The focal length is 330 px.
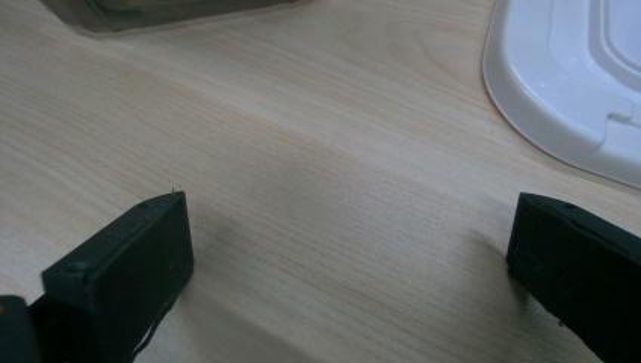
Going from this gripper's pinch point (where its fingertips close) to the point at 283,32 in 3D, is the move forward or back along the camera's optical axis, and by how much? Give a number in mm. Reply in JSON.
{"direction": "forward", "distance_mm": 29}

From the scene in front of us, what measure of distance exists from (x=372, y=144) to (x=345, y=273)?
46mm

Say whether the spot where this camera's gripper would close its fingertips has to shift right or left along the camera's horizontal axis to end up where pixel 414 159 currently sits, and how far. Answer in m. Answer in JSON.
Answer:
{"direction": "right", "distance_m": 0.024}

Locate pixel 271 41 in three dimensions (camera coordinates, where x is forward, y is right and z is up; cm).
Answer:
(13.9, -2.1, 5.9)

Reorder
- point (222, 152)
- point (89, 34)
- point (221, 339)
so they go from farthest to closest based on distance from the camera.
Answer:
point (89, 34), point (222, 152), point (221, 339)

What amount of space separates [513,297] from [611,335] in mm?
32

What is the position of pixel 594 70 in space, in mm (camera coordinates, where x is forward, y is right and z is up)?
(124, 105, 42)

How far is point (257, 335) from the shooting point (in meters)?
0.088

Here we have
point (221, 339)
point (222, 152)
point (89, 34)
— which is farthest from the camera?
point (89, 34)

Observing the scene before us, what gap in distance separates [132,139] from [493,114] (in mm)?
132

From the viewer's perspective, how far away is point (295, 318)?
0.090m

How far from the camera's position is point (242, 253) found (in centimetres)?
9.8

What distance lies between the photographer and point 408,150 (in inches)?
4.51

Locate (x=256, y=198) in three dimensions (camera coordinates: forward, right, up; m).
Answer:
(0.106, -0.020, -0.006)

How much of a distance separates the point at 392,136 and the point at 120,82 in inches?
4.24

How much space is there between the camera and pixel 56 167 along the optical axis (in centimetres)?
11.1

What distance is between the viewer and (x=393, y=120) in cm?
12.0

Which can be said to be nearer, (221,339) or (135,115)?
(221,339)

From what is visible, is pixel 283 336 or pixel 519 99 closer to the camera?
pixel 283 336

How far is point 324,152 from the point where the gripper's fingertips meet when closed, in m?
0.018

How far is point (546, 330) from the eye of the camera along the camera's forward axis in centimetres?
8.9

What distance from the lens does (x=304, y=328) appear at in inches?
3.50

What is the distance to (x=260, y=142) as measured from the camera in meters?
0.116

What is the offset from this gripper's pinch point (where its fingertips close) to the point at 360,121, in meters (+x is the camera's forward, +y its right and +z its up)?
(0.008, 0.006, 0.028)

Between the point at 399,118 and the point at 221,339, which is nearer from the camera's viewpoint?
the point at 221,339

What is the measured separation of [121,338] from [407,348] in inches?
2.65

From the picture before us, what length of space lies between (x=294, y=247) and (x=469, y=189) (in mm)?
60
